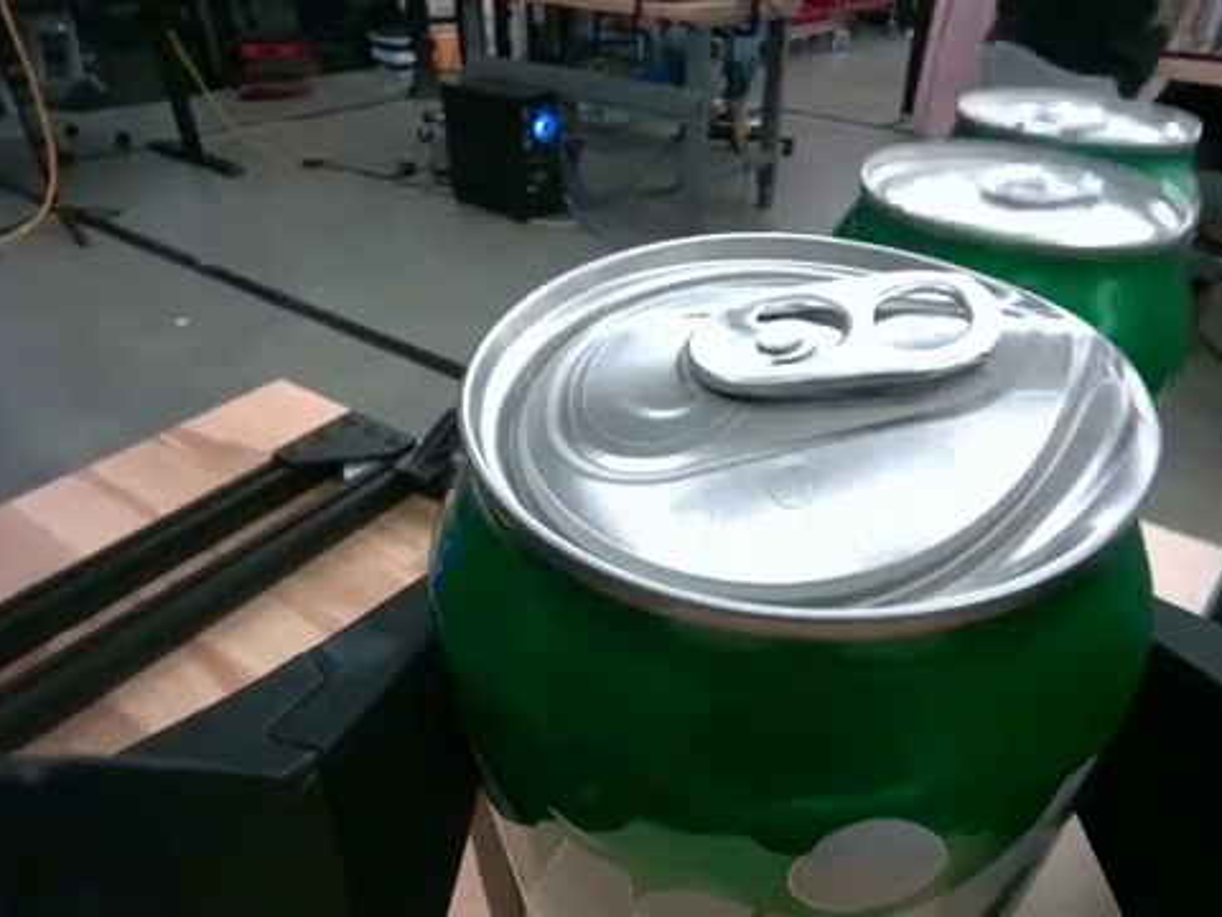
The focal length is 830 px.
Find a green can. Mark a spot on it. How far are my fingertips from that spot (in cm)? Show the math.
Where the fingertips would meet: pixel (786, 592), depth ≈ 10.9 cm
Green can: pixel (793, 589), depth ≈ 5.6 cm
Ahead = object depth − fingertip depth = 5.6 − 10.9 = -5.3 cm
Right of the fingertips ≈ -0.5 cm
Down from the fingertips ≈ -0.9 cm
Distance = √(ahead² + right² + down²) = √((-5.3)² + (-0.5)² + (-0.9)²) = 5.4 cm
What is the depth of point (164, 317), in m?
2.50
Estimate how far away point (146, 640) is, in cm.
38.7
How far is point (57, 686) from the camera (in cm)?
36.1
